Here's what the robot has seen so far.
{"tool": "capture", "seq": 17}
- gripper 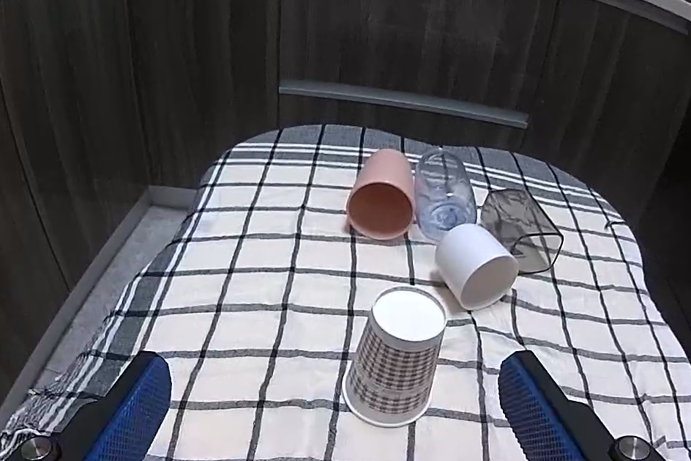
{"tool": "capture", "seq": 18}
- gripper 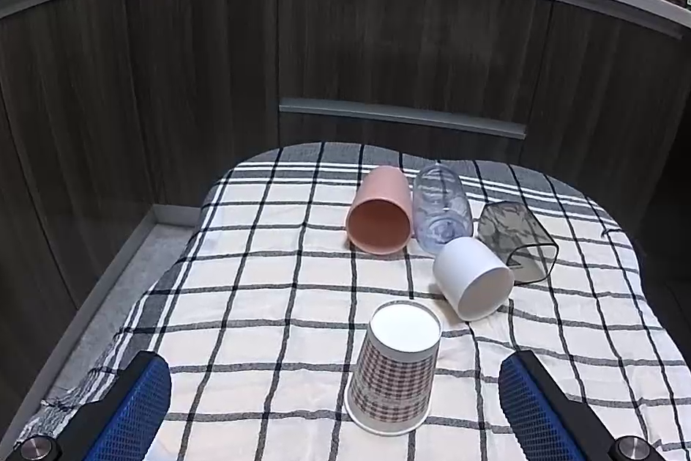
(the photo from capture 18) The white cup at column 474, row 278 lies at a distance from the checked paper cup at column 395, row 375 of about 5.7 inches.
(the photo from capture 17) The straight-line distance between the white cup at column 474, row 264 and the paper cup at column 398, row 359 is 5.8 inches.
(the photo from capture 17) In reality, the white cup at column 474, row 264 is 2.6 inches wide.
